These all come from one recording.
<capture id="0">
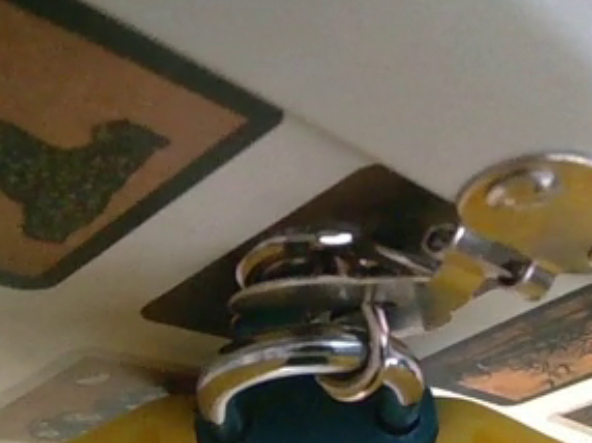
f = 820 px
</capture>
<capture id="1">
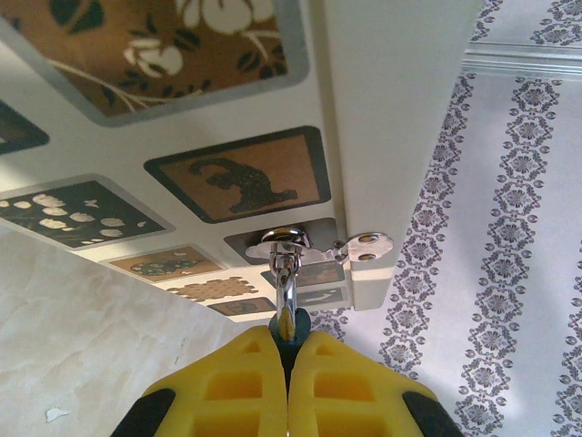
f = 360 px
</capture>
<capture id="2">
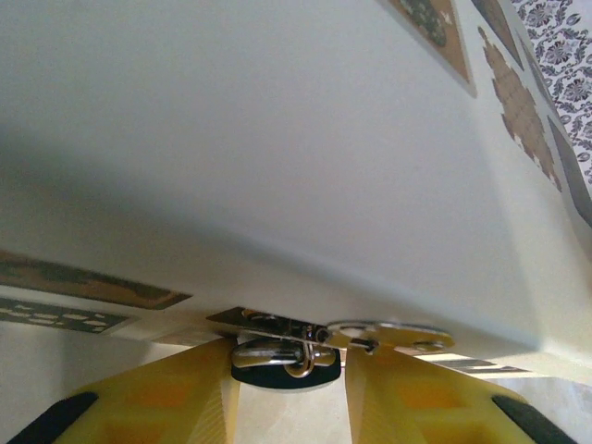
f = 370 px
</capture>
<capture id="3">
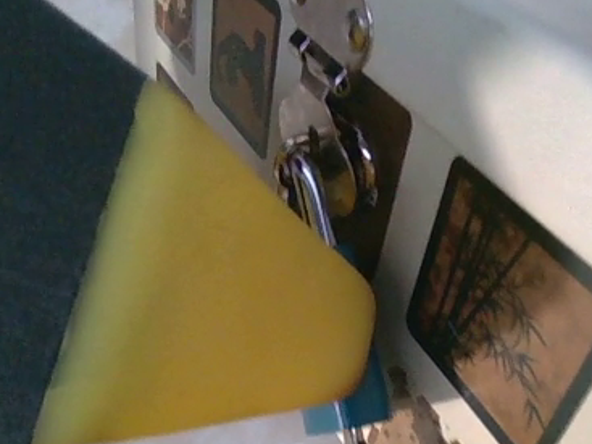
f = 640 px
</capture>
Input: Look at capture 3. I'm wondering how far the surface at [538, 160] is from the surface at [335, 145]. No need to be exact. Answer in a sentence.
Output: The distance is about 4 centimetres.
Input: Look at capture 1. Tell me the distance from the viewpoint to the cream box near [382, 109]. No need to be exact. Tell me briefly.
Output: Somewhere near 5 centimetres.
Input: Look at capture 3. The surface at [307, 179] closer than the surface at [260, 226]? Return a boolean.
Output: false
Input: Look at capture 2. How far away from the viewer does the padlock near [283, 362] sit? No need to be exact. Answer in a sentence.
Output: The depth is 8 centimetres.
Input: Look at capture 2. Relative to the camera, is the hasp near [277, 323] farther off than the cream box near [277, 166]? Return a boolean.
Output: true
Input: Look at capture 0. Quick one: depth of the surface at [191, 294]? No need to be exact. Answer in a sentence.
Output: That's 8 centimetres.
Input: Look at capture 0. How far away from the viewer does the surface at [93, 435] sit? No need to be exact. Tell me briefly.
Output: Close to 8 centimetres.
